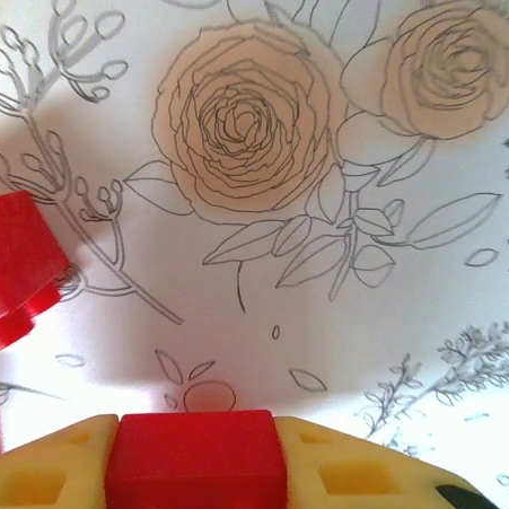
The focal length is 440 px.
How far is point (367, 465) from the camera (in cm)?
6.9
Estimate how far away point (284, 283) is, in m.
0.100
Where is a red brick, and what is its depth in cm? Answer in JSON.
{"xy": [194, 474], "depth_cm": 7.1}
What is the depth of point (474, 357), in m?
0.103
